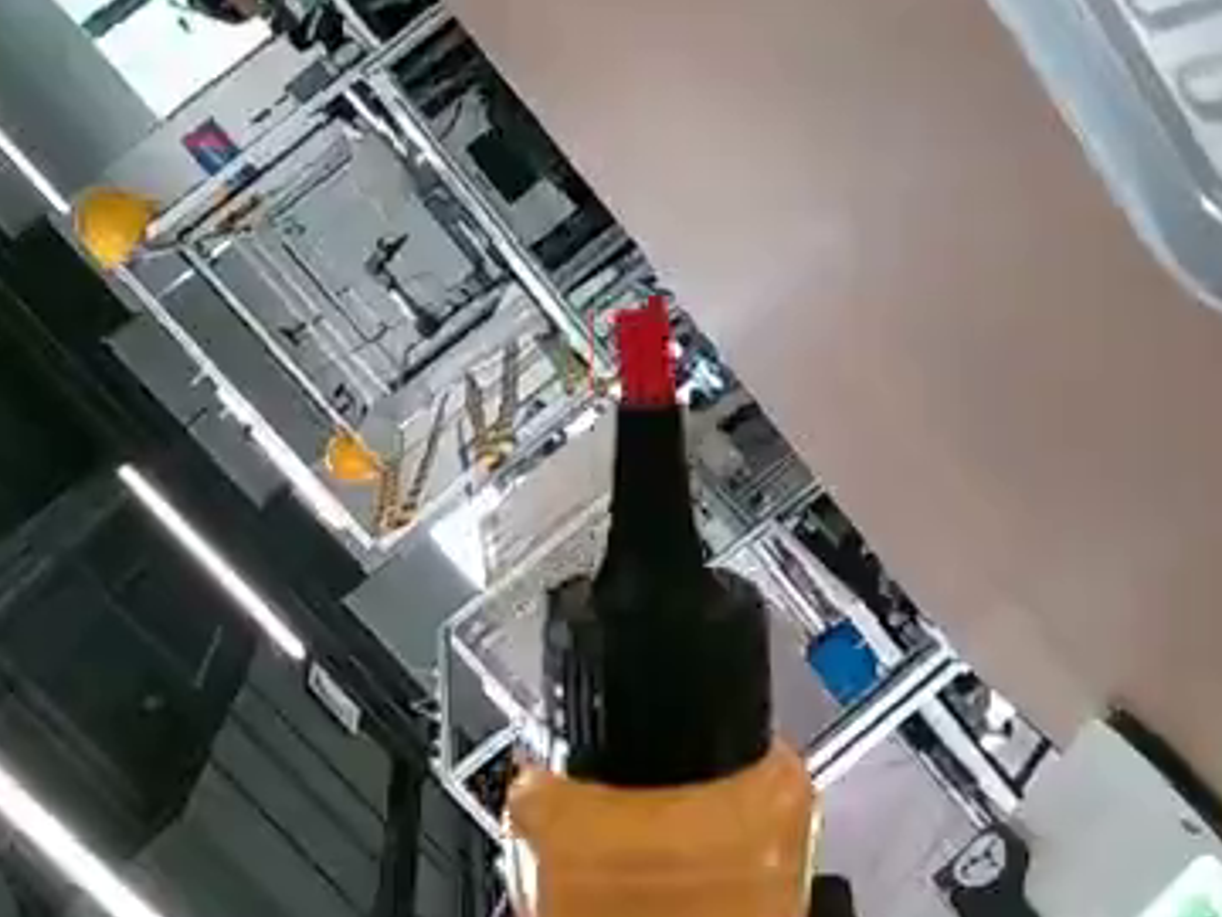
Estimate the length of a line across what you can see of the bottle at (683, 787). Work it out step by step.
Actual size: about 2.7 cm
Endpoints: (514, 787), (809, 787)
Size in pixels = 809 - 514 = 295 px
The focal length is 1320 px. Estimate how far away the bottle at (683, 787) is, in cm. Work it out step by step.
Distance = focal length * actual size / size in pixels = 1320 * 2.7 / 295 = 12.1 cm
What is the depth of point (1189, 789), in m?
0.764
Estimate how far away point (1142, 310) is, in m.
0.350
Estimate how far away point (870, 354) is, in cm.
69.6
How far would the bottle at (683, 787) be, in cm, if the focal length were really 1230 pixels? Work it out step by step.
Distance = focal length * actual size / size in pixels = 1230 * 2.7 / 295 = 11.3 cm
